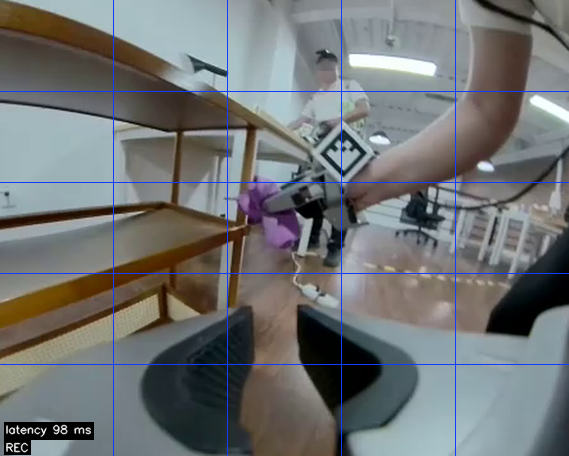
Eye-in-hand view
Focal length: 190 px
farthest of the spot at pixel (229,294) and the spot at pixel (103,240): spot at pixel (229,294)
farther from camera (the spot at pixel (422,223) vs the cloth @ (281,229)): spot at pixel (422,223)
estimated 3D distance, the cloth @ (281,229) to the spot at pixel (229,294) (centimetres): 22.4
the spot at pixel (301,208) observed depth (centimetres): 33.9
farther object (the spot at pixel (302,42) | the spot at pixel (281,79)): spot at pixel (302,42)
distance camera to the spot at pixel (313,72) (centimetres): 278.1
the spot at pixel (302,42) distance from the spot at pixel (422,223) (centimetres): 322.8
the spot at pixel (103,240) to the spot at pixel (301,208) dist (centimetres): 32.8
